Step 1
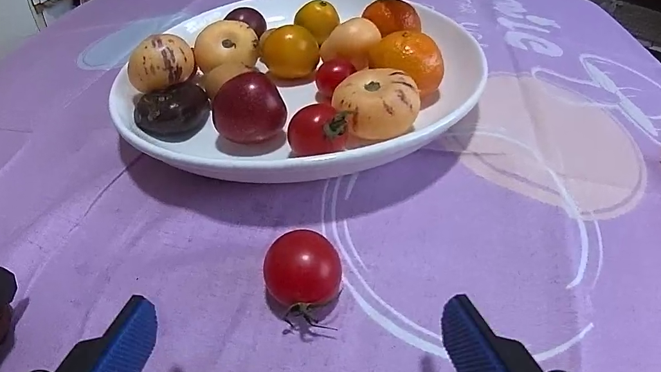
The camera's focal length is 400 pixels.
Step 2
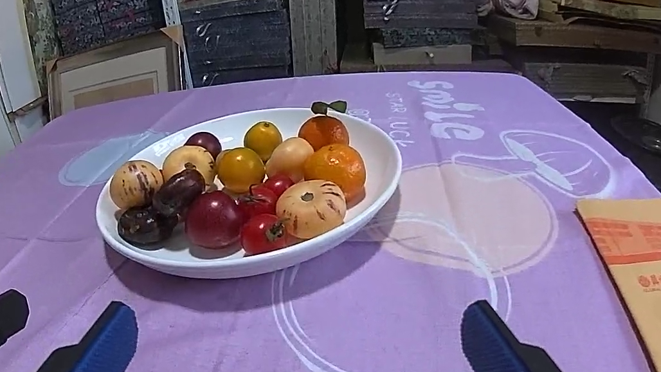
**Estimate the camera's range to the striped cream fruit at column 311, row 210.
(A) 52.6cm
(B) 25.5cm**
B

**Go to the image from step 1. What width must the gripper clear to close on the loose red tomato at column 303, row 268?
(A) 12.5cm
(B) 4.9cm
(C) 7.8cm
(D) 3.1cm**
D

